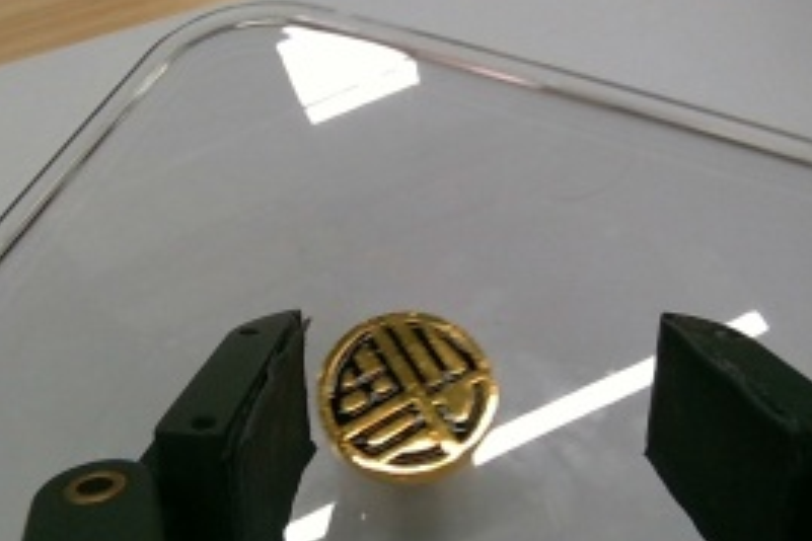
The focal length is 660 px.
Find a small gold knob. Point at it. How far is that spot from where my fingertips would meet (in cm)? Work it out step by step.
Where the fingertips would meet: at (479, 369), depth ≈ 11.4 cm
Small gold knob: at (409, 396), depth ≈ 12.4 cm
Ahead = object depth − fingertip depth = 12.4 − 11.4 = 1.0 cm
Right of the fingertips ≈ -1.2 cm
Down from the fingertips ≈ 0.6 cm
Total distance = √(ahead² + right² + down²) = √(1.0² + (-1.2)² + 0.6²) = 1.7 cm
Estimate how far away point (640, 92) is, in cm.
20.6
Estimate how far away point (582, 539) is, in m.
0.143
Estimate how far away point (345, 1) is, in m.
0.228
